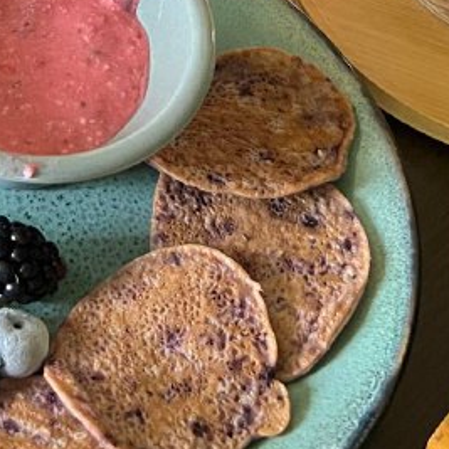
depth to the blueberry pancake at pixel 172,362 ... 0.477 m.
